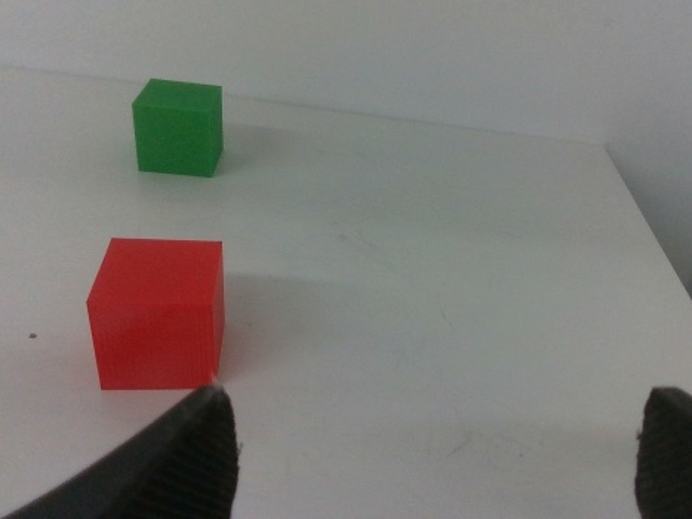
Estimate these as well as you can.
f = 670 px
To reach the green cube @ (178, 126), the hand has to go left.
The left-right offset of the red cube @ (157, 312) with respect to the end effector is 4 inches to the left.
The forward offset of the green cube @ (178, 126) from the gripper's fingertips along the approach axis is 15 inches.
